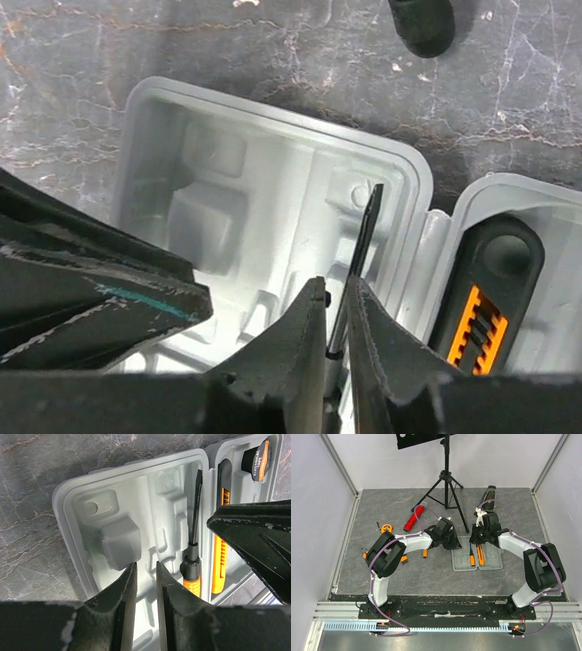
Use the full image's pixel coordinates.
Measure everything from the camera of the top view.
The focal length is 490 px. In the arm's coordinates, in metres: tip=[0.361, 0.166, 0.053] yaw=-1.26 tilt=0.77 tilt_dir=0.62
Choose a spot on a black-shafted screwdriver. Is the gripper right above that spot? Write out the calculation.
Black-shafted screwdriver: pixel (363, 233)
Spot straight below the gripper: (362, 265)
Error right in the image ≈ 0.001 m
Error up in the image ≈ 0.011 m
Image right, in the arm's axes = (cos(yaw), sin(yaw)) = (cos(-1.26), sin(-1.26)) = (0.306, -0.952)
Image up, in the arm's axes = (-sin(yaw), cos(yaw)) = (0.952, 0.306)
Move = error right × image right + error up × image up = 0.001 × (0.306, -0.952) + 0.011 × (0.952, 0.306) = (0.011, 0.002) m
Target = tip + move = (0.361, 0.166) + (0.011, 0.002) = (0.372, 0.168) m
Distance to move = √(0.011² + 0.002²) = 0.011 m
Lined up (within 0.02 m)? 0.011 < 0.02, so yes
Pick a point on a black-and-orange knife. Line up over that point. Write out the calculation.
Black-and-orange knife: pixel (485, 286)
Spot straight below the gripper: (362, 265)
Error right in the image ≈ 0.043 m
Error up in the image ≈ -0.002 m
Image right, in the arm's axes = (cos(yaw), sin(yaw)) = (cos(-1.26), sin(-1.26)) = (0.306, -0.952)
Image up, in the arm's axes = (-sin(yaw), cos(yaw)) = (0.952, 0.306)
Move = error right × image right + error up × image up = 0.043 × (0.306, -0.952) + (-0.002) × (0.952, 0.306) = (0.011, -0.042) m
Target = tip + move = (0.361, 0.166) + (0.011, -0.042) = (0.372, 0.124) m
Distance to move = √(0.011² + (-0.042)²) = 0.043 m
Lined up to begin with (within 0.02 m)? 0.043 ≥ 0.02, so no
